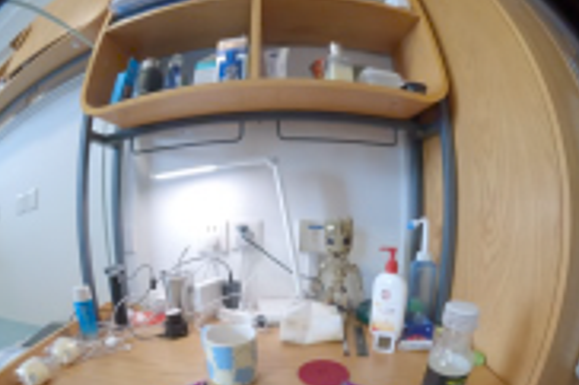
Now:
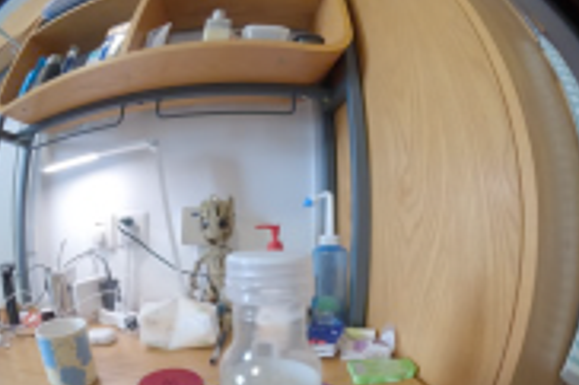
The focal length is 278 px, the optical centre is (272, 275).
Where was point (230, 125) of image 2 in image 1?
[335, 146]
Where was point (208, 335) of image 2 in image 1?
[339, 332]
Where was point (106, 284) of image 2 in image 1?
[229, 287]
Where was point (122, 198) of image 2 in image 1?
[234, 206]
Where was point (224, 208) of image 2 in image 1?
[347, 228]
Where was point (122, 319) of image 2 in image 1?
[250, 318]
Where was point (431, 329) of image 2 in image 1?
[497, 331]
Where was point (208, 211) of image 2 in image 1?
[334, 230]
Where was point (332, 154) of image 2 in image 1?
[421, 179]
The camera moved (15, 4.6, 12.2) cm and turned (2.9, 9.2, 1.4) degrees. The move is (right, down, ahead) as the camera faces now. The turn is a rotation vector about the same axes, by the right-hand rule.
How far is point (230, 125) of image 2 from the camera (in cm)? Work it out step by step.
Same point in image 1: (335, 146)
Lens distortion: too large to triangulate
Depth by eye ≈ 59.9 cm
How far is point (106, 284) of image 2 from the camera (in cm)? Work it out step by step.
Same point in image 1: (229, 287)
Lens distortion: too large to triangulate
Depth by eye ≈ 53.1 cm
